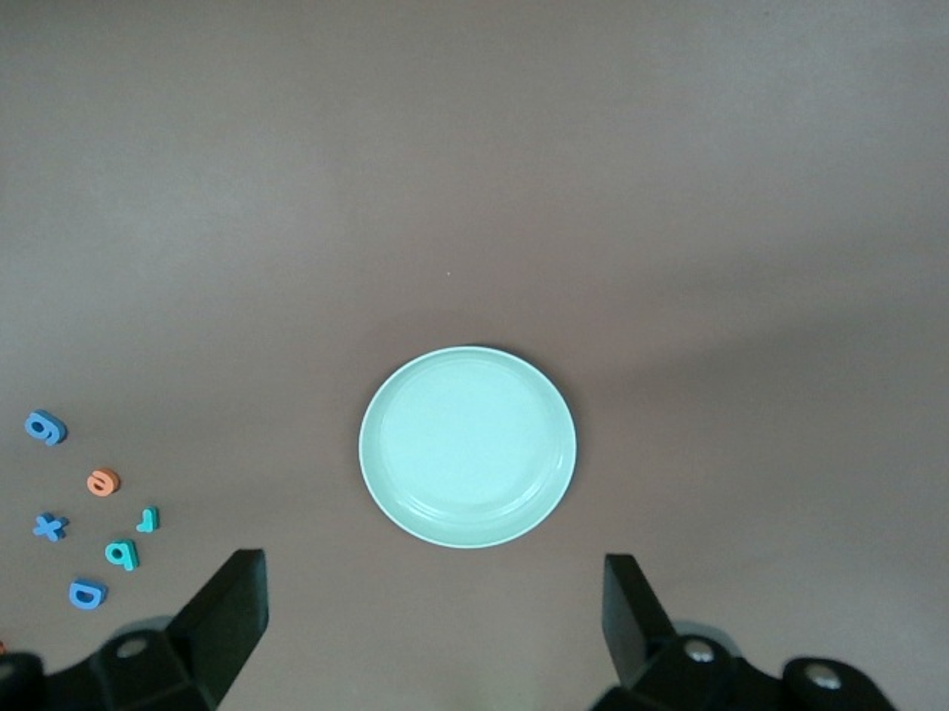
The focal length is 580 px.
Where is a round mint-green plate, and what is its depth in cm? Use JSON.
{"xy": [469, 436], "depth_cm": 54.2}
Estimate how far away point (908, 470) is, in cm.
55.5
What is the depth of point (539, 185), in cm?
48.8
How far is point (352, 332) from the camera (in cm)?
52.1
